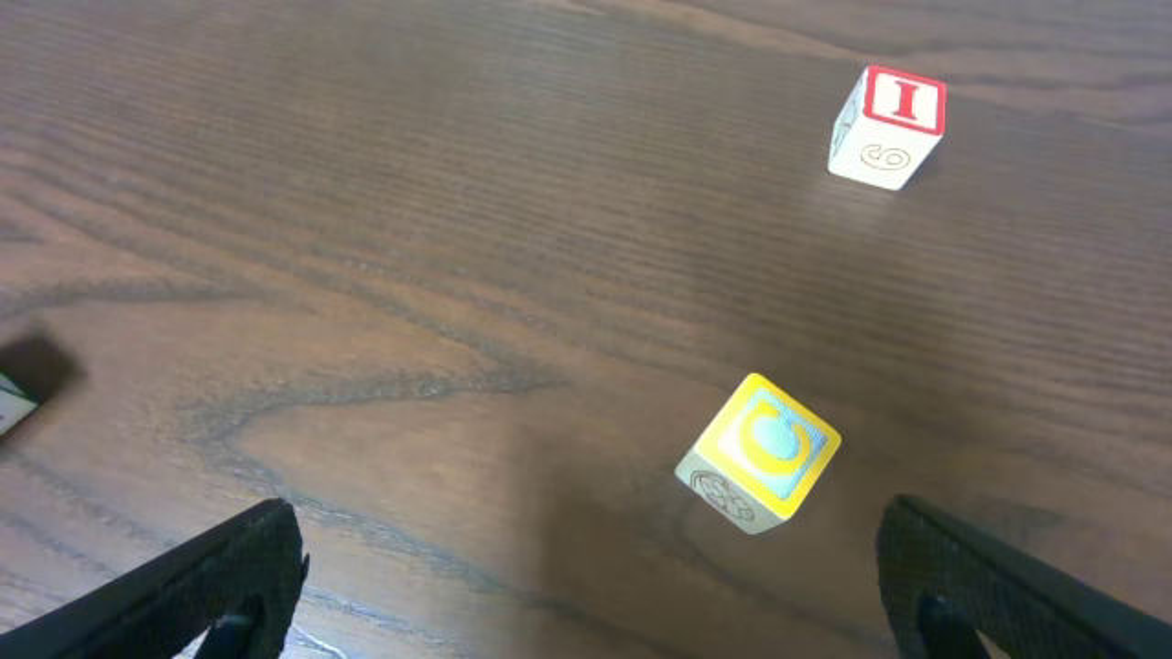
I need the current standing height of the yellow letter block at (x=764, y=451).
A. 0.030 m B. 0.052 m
A.
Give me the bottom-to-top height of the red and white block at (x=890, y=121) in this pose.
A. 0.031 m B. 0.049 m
A.
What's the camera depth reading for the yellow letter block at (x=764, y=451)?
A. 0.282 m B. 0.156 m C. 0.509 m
B.
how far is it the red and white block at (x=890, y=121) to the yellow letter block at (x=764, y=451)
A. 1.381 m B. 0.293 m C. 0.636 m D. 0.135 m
D.
